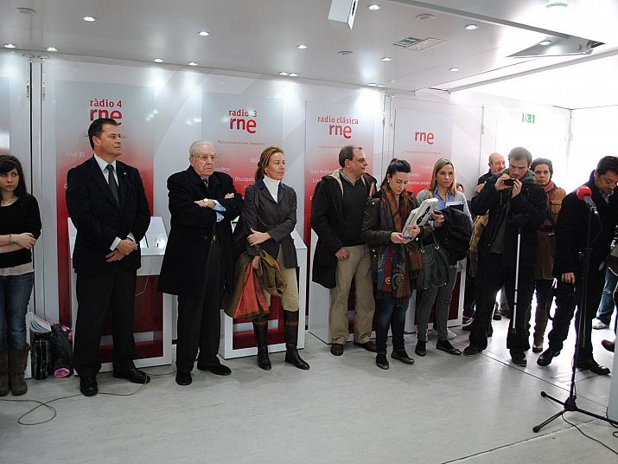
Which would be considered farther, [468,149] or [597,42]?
[468,149]

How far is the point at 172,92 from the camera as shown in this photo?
513 cm

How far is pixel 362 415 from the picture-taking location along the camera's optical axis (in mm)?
3612

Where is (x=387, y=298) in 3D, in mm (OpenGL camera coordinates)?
(639, -537, -4432)

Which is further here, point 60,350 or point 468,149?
point 468,149

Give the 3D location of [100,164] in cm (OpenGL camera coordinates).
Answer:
(-146, 48, -384)

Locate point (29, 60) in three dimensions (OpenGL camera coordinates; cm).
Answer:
(-235, 145, -460)

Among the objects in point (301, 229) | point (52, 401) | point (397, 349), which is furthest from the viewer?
point (301, 229)

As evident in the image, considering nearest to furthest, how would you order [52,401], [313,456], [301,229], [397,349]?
[313,456], [52,401], [397,349], [301,229]

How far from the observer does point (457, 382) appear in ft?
14.0

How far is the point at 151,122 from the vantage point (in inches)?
200

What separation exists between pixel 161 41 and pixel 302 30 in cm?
117

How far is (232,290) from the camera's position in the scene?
4.30 metres

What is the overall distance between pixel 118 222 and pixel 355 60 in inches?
97.1

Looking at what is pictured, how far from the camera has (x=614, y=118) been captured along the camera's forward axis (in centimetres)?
781

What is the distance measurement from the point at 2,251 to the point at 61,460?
1.57 m

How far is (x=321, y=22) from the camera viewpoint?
367cm

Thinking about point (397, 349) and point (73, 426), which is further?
point (397, 349)

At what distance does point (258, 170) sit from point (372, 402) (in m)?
2.00

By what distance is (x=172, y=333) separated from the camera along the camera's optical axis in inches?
191

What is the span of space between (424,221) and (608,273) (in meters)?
2.96

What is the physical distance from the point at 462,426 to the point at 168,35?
11.3 ft

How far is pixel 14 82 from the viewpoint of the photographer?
15.0 ft
